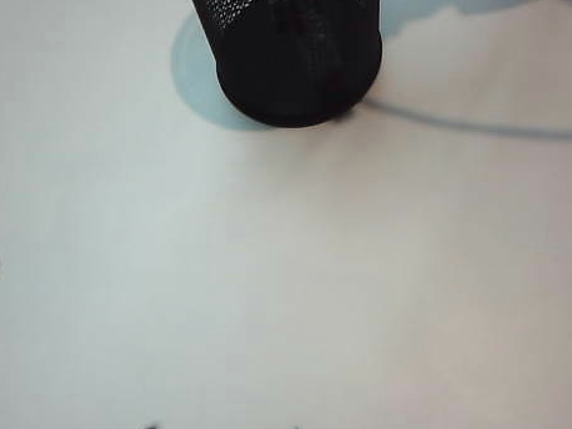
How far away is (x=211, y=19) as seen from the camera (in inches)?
9.06

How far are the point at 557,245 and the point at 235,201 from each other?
0.140m

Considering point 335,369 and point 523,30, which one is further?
point 523,30

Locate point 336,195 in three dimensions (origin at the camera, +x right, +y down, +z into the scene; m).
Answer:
(0.023, -0.009, 0.261)

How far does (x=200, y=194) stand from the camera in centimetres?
27.0

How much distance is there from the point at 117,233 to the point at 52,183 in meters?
0.047

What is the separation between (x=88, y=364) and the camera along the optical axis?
245 mm

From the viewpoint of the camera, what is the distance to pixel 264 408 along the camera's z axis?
0.229 meters

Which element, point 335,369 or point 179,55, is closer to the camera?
point 335,369

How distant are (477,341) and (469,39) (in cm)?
14.7

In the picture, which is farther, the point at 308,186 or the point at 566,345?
the point at 308,186

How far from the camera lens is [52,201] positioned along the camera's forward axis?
0.279 m

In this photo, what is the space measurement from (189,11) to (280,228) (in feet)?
0.457

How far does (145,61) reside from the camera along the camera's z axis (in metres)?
0.305

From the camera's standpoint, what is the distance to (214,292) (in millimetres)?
251

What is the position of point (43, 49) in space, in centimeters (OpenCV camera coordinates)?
(-13.4, -9.1, 31.7)

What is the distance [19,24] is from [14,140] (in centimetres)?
7.7

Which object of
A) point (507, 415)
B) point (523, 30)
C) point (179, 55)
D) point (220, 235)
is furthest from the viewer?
point (179, 55)

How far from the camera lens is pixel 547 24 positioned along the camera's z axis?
280 millimetres

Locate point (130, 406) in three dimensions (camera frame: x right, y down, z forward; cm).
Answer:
(-6.5, 8.0, 23.6)

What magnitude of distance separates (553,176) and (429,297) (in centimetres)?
7.7

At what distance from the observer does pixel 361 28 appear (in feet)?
0.815

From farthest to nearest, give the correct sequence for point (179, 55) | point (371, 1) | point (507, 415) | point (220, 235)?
point (179, 55) → point (220, 235) → point (371, 1) → point (507, 415)
